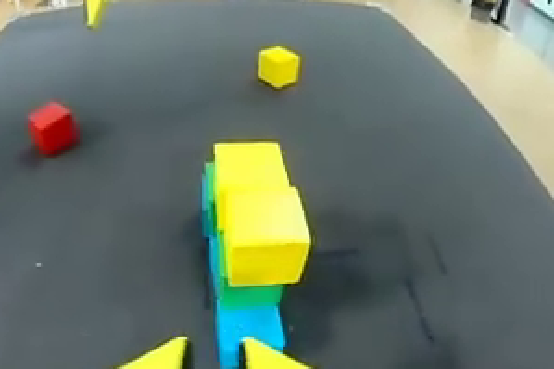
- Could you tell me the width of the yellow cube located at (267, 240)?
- 32 millimeters
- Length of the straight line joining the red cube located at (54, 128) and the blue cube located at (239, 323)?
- 226 millimeters
